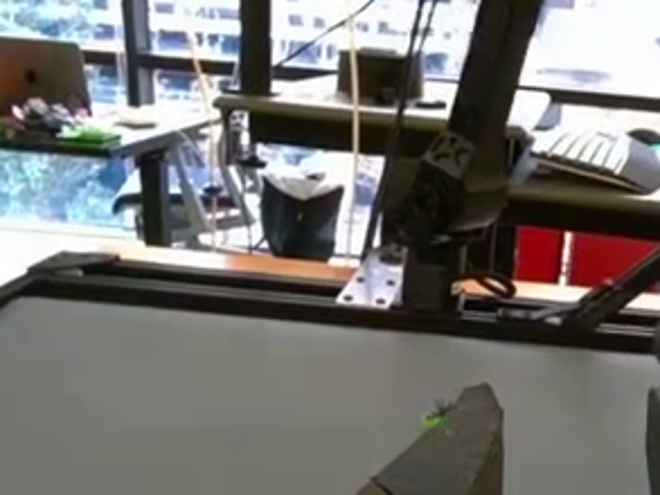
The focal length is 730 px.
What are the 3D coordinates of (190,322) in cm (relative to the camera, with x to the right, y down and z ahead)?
(-12.0, 6.8, 68.5)

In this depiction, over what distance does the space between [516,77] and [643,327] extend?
259 millimetres

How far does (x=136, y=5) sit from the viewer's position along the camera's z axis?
10.870ft

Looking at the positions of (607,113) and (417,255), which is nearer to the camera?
(417,255)

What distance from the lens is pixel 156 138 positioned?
218.7cm

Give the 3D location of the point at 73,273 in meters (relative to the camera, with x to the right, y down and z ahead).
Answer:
(-0.238, 0.027, 0.761)

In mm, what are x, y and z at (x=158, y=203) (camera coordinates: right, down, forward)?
(-490, -125, 2335)

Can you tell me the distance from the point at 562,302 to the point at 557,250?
1.401ft

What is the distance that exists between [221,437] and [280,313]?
0.204 metres

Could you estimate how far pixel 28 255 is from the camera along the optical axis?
10.788 ft

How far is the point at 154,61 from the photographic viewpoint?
3.389 meters

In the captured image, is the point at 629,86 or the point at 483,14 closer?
the point at 483,14

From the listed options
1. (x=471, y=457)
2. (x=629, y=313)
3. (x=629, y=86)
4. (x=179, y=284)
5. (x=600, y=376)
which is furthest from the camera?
(x=629, y=86)

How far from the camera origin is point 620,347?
24.57 inches

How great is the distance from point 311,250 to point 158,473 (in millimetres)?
2660

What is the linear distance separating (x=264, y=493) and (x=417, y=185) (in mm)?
311

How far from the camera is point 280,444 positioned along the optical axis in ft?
1.609

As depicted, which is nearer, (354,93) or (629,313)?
(629,313)

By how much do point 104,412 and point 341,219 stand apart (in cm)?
277.2

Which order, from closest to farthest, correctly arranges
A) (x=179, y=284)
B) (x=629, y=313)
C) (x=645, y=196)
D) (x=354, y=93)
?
(x=629, y=313) < (x=179, y=284) < (x=645, y=196) < (x=354, y=93)

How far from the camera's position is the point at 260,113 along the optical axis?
112.8cm

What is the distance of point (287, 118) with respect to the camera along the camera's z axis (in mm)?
1112

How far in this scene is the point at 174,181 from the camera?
2.420 meters
